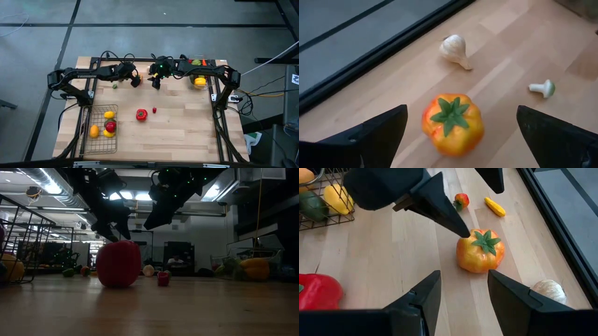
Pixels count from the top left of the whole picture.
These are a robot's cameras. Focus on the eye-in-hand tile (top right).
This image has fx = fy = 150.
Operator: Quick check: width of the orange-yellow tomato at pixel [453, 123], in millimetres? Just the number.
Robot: 67
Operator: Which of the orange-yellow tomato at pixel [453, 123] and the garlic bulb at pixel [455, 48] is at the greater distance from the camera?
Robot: garlic bulb
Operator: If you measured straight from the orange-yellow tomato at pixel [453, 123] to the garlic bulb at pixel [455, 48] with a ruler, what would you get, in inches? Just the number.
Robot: 4.9
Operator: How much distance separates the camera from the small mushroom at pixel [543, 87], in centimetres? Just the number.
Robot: 24.0
